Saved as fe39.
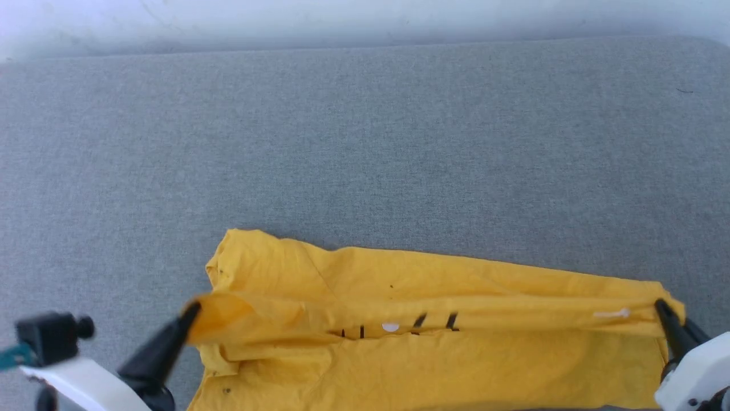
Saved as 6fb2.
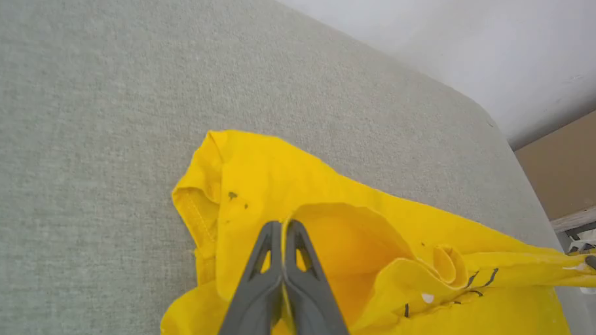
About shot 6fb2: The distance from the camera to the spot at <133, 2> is 23.3 centimetres.
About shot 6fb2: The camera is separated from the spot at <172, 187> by 17.3 centimetres.
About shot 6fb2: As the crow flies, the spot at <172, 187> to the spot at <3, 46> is 11.5 centimetres.
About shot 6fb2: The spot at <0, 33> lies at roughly 16.6 centimetres from the camera.
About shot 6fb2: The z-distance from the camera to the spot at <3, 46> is 16.4 centimetres.
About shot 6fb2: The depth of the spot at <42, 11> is 18.8 centimetres.
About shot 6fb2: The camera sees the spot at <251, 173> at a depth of 16.8 centimetres.
